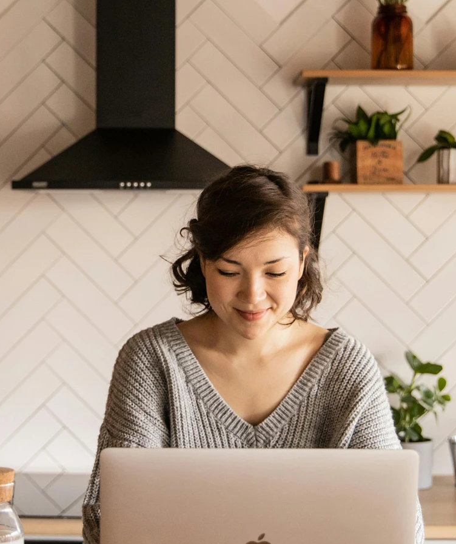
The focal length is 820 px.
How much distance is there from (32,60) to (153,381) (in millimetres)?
1545

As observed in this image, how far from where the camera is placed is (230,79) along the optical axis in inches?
106

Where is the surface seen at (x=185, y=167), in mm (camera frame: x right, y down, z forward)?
(-123, -301, 2373)

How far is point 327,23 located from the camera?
106 inches

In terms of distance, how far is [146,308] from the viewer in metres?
2.68

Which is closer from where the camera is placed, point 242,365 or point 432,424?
point 242,365

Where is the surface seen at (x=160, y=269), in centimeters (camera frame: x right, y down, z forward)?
(-22, -1, 268)

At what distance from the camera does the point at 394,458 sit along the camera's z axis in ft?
3.11

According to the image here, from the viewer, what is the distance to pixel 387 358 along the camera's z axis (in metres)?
2.68

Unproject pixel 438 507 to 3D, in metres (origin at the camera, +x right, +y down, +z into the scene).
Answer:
(0.58, 0.65, 2.24)

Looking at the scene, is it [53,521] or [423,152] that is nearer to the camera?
[53,521]

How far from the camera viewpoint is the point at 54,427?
2652 mm

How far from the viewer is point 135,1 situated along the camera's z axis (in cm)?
255

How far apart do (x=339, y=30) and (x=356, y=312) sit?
36.4 inches

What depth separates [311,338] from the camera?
1.60m

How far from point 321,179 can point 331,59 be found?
396 millimetres

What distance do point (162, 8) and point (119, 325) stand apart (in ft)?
3.31

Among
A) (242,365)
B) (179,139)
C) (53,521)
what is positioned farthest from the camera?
(179,139)

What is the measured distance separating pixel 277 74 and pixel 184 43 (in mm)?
320

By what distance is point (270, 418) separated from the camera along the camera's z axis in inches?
59.1

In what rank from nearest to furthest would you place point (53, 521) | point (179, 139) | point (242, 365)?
point (242, 365)
point (53, 521)
point (179, 139)

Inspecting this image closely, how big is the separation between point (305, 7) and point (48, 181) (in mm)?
1032
